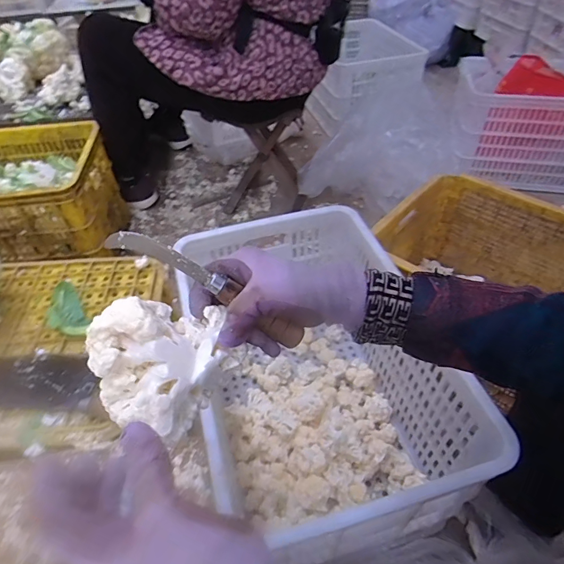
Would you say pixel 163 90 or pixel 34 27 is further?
pixel 34 27

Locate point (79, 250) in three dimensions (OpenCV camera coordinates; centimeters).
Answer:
(-52.8, -8.1, 105.0)

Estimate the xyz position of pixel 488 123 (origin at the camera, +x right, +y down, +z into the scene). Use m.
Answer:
(0.666, -0.513, 1.342)

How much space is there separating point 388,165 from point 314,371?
752 mm

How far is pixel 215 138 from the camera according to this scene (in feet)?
5.61

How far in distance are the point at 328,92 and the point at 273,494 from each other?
1554mm

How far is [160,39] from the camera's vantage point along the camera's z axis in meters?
0.98

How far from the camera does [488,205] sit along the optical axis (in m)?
0.95

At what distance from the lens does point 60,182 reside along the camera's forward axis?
1.13 m

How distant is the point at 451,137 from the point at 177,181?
97.1cm

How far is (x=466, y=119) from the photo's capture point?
1336mm

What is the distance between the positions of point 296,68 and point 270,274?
0.85 metres

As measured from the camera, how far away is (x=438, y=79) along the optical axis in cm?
248.0

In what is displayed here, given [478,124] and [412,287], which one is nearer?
[412,287]

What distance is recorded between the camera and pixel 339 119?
1.73 meters

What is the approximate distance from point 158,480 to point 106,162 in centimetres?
118.4

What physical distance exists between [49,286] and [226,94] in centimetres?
61.0

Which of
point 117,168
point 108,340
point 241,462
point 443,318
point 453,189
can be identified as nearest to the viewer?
point 108,340

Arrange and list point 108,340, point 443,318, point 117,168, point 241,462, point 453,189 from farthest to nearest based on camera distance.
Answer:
point 117,168 → point 453,189 → point 241,462 → point 443,318 → point 108,340

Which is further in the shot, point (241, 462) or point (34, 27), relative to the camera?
point (34, 27)

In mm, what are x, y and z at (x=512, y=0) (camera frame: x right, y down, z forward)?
(1207, -1474, 2189)

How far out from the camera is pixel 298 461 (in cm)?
71.2

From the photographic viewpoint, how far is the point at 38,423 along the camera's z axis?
1.695 feet
